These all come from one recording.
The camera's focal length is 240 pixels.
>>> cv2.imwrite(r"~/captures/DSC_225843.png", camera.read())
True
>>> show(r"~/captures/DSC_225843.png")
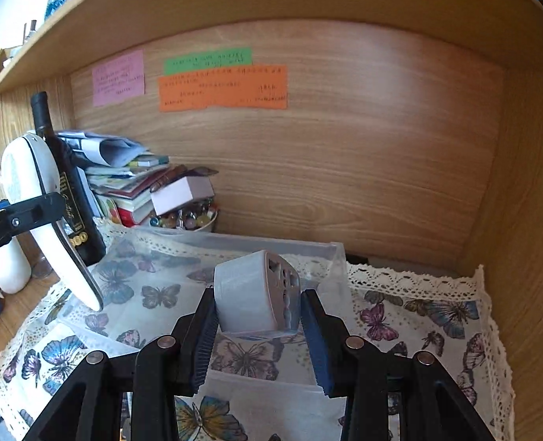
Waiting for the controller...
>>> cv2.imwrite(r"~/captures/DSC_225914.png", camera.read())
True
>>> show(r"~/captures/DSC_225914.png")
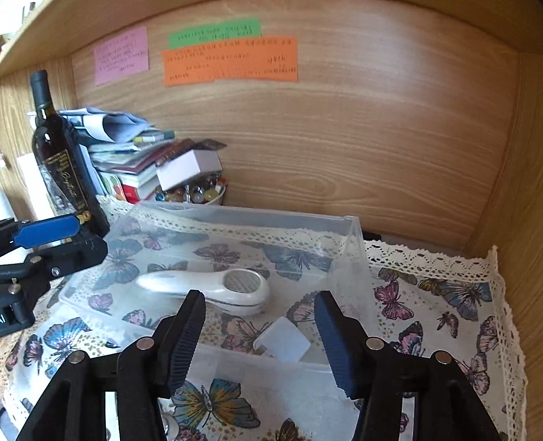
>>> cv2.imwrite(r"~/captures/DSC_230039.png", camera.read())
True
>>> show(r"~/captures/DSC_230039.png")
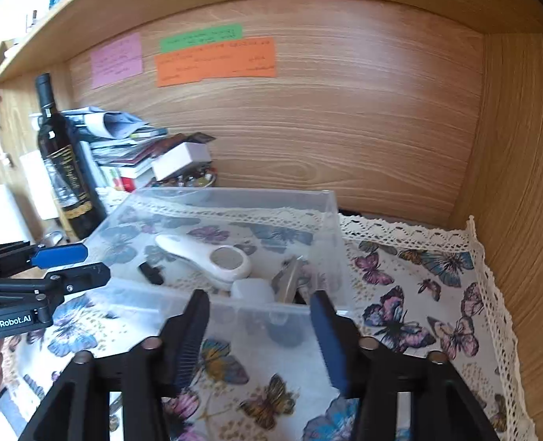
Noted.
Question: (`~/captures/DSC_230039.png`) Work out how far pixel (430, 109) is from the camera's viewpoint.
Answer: 10.7 inches

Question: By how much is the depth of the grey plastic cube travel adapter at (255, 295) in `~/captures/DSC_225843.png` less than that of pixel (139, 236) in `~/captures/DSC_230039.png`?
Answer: 8.7 inches

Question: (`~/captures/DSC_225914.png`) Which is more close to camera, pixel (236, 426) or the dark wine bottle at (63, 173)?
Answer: Pixel (236, 426)

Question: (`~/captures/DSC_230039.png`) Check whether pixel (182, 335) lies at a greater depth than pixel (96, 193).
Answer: No

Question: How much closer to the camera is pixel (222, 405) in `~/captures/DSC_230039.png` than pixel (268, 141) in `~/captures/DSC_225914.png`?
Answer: 7.5 inches

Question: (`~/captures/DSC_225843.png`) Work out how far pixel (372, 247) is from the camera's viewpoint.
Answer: 14.5 inches

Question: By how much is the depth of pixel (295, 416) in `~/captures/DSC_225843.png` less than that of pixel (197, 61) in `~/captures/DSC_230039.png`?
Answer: 6.1 inches

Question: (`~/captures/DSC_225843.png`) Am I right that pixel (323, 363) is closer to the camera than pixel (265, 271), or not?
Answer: Yes

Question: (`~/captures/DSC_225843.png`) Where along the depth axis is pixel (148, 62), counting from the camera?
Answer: 11.8 inches

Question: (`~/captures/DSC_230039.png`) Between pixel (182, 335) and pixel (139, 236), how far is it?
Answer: 11.5 inches

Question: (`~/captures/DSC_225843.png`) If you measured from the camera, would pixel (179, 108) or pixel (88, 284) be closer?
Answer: Pixel (88, 284)

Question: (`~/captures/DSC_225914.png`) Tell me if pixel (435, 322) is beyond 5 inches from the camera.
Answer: Yes

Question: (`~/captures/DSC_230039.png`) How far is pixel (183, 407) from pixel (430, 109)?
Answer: 17.8 inches

